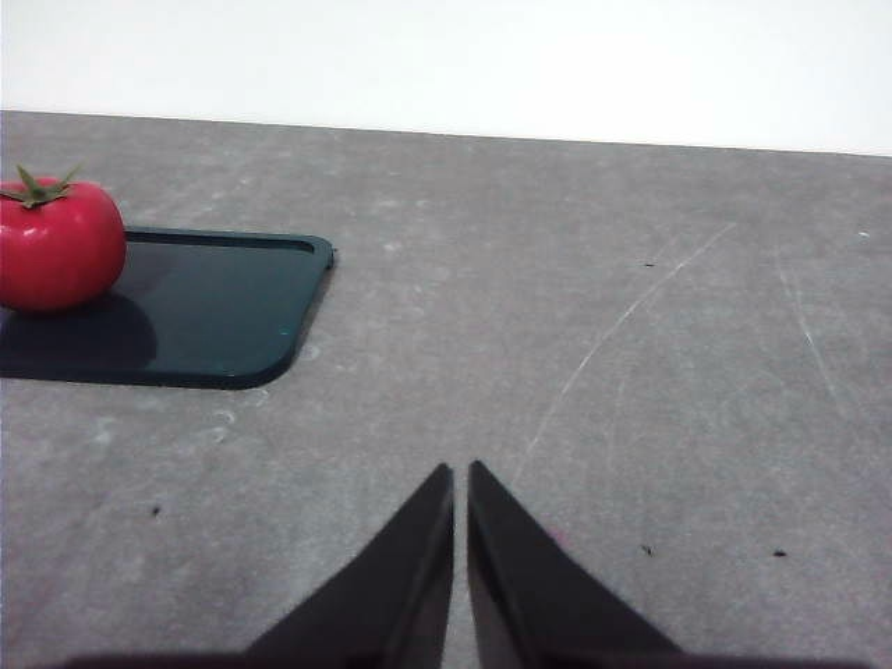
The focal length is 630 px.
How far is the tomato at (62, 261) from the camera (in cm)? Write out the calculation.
True span: about 7.1 cm
Endpoints: (62, 180), (62, 308)
Span in pixels = 308 - 180 = 128 px
Distance = focal length * true span / span in pixels = 630 * 7.1 / 128 = 34.9 cm
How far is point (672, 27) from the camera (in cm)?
62.4
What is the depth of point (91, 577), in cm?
22.6
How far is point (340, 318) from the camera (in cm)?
37.4
